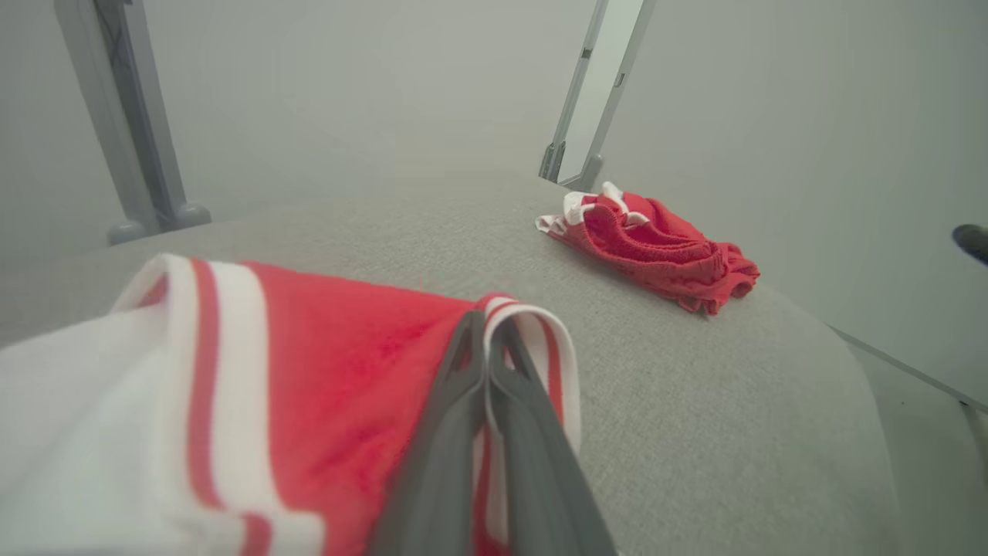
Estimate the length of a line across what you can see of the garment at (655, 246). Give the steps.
True size ~ 18.9 cm
Edges: (564, 197), (745, 294)
Size in the image = sqrt((745 - 564)**2 + (294 - 197)**2) = 205 px
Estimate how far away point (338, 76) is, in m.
0.558
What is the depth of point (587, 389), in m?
0.208
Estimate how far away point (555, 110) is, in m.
1.074
